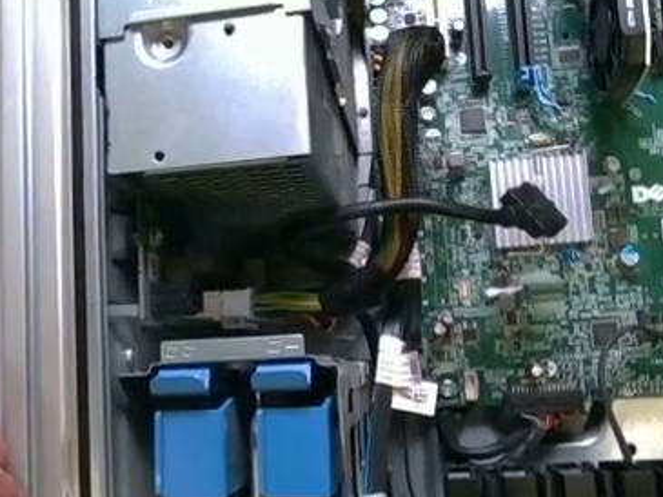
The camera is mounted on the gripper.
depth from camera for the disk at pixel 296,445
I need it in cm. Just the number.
20.8
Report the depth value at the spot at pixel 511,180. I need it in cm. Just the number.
34.2
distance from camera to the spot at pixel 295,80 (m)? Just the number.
0.214
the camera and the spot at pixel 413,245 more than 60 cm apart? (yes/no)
No.
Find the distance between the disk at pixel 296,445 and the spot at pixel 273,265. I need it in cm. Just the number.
15.6
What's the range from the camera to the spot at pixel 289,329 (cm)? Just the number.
28.2
